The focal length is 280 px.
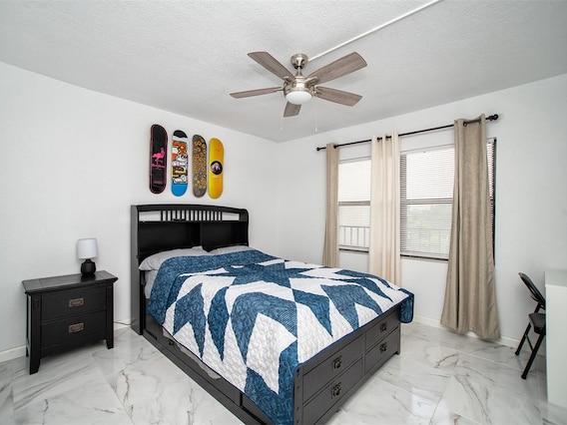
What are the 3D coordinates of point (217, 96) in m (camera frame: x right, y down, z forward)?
(-0.73, -1.28, 3.03)

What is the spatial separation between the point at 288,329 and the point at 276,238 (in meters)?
3.42

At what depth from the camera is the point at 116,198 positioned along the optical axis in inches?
121

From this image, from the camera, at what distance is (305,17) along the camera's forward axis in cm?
180

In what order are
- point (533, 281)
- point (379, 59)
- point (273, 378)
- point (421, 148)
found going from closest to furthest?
point (273, 378) < point (379, 59) < point (533, 281) < point (421, 148)

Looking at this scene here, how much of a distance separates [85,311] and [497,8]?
12.9 feet

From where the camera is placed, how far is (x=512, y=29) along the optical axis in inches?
77.4

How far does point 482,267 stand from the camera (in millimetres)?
2952

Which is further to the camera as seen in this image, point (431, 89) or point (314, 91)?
point (431, 89)

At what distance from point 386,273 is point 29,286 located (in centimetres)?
375

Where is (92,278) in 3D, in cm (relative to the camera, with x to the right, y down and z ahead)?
(-183, 64, 261)

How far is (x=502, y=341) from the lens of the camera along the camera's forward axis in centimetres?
293

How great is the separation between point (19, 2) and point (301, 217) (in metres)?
3.86

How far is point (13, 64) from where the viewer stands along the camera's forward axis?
2414mm

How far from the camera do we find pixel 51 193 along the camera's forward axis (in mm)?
2645

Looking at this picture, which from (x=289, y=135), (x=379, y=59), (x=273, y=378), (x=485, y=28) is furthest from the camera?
(x=289, y=135)

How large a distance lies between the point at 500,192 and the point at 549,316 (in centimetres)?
136

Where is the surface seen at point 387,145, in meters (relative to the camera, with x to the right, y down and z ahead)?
(1.38, -0.89, 3.67)

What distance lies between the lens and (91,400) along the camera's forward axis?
6.34ft

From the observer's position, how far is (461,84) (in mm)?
2792

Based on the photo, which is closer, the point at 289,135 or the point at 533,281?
the point at 533,281

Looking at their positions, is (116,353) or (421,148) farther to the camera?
(421,148)

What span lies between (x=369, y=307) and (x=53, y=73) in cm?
353
